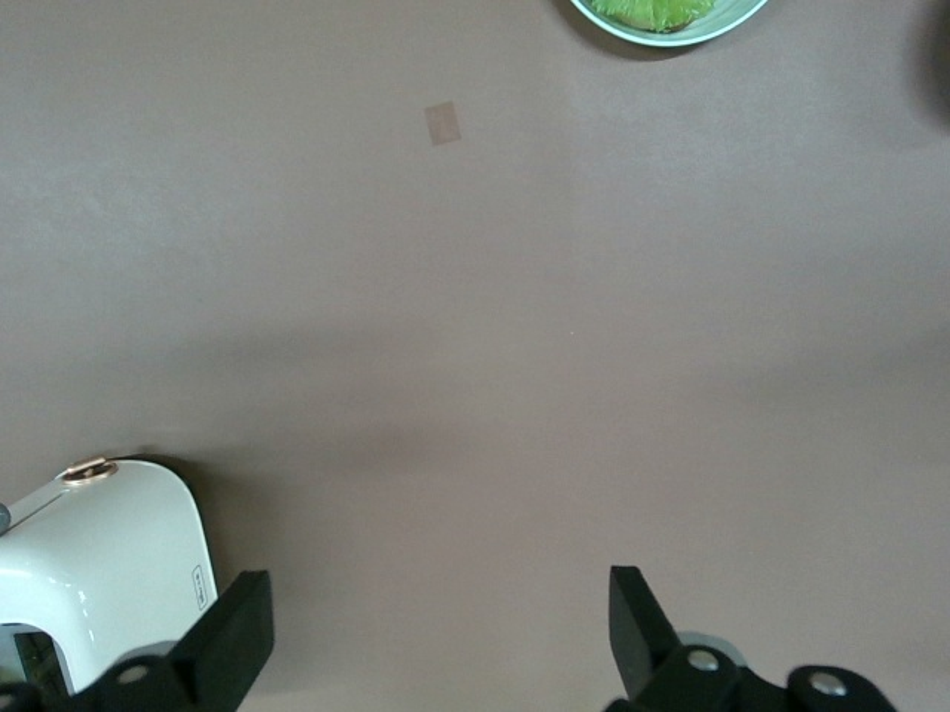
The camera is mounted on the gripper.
What is the forward (approach-axis) distance from the jaw tips to the bowl at pixel column 717, row 22?
A) 473 millimeters
B) 283 millimeters
C) 169 millimeters
D) 101 millimeters
B)
Is the bowl at pixel column 717, row 22 left or right of the gripper, and by how much?
A) right 185 millimeters
B) left 185 millimeters
A)
